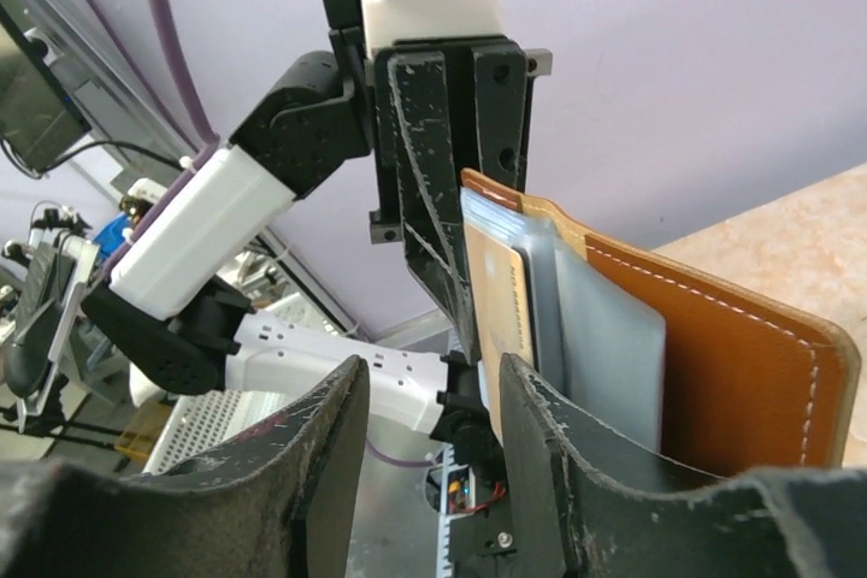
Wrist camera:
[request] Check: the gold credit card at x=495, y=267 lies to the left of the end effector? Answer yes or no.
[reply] No.
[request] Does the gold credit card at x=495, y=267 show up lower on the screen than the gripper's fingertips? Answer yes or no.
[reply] No.
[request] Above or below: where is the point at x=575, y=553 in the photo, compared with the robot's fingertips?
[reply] Below.
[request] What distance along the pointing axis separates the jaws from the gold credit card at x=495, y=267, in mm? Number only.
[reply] 27
